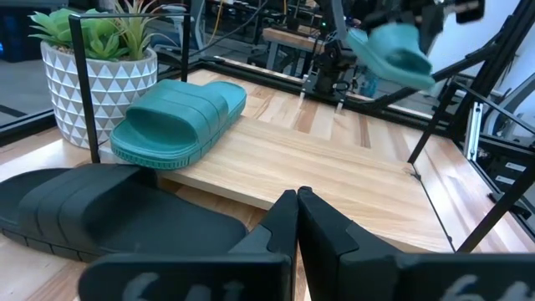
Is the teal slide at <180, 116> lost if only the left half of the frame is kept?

no

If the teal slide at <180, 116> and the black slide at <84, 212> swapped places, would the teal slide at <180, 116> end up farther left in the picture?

yes

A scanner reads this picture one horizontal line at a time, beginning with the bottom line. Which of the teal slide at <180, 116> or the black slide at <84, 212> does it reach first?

the black slide

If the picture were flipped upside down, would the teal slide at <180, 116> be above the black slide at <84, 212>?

no

